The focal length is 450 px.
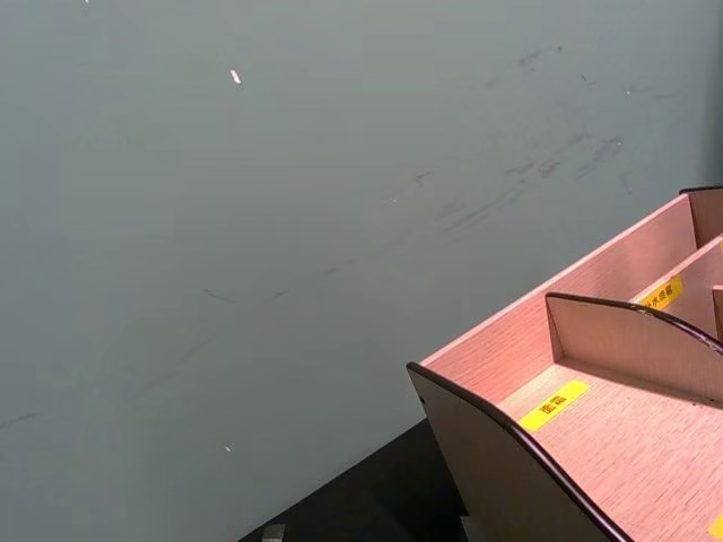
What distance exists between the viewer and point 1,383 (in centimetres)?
32.2

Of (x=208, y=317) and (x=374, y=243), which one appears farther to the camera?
(x=374, y=243)

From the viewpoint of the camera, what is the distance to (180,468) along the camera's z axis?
0.37m

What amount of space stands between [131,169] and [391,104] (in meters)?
0.22

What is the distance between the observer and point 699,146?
0.53 metres

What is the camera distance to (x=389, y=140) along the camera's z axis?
1.294 feet

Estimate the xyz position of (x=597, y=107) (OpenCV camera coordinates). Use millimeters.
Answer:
(247, -165, 467)

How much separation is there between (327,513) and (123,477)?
6.65 inches

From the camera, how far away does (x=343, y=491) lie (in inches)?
15.22

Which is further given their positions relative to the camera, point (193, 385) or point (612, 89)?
point (612, 89)

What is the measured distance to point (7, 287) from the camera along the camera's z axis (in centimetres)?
31.5

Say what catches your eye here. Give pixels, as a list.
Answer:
- box (589,395)

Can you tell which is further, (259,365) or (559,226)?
(559,226)

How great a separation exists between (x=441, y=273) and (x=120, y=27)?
327 mm

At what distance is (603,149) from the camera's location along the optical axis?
47.7 centimetres

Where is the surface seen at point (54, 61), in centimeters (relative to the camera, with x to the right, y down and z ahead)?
(-21.4, -14.1, 30.6)

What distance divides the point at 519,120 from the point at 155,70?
1.070ft

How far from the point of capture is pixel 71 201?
321 millimetres
